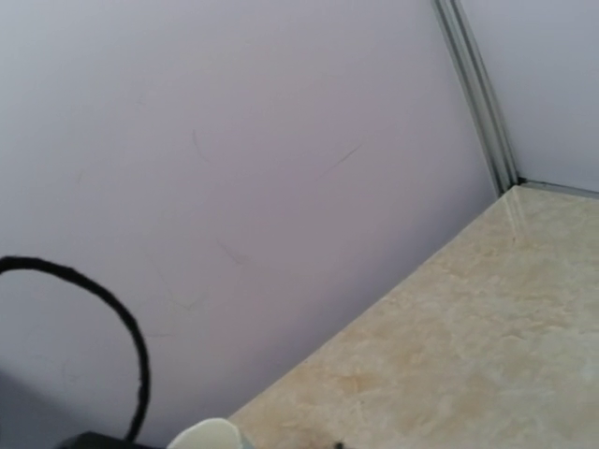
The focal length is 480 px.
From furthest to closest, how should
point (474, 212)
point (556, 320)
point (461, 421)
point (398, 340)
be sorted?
point (474, 212)
point (398, 340)
point (556, 320)
point (461, 421)

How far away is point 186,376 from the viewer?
0.580 m

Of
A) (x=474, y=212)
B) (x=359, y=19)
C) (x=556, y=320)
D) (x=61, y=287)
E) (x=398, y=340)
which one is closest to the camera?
(x=556, y=320)

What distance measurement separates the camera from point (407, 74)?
0.637 meters

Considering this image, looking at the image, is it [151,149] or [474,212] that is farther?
[474,212]

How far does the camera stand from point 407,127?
65.3 cm

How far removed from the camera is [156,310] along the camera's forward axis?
547 mm

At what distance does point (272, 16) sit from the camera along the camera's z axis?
1.763 feet

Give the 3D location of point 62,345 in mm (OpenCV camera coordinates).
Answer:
(-266, 138, 505)

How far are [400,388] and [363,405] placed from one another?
4.2 cm

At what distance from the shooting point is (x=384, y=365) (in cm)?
51.9

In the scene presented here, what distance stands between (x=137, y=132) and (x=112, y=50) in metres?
0.092

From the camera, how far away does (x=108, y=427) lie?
54.7cm

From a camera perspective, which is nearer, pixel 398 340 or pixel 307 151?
pixel 398 340

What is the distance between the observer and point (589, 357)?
0.394 meters

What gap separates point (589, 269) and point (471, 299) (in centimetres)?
14.0

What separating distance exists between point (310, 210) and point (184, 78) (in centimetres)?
22.6

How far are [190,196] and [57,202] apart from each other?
147 mm

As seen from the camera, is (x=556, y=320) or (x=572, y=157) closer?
(x=556, y=320)

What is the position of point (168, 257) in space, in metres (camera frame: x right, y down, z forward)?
(-0.146, 0.038, 0.541)

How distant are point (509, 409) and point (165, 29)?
515 mm

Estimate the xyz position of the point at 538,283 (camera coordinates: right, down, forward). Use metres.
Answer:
(0.279, 0.068, 0.509)

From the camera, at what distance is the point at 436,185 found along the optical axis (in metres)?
0.697
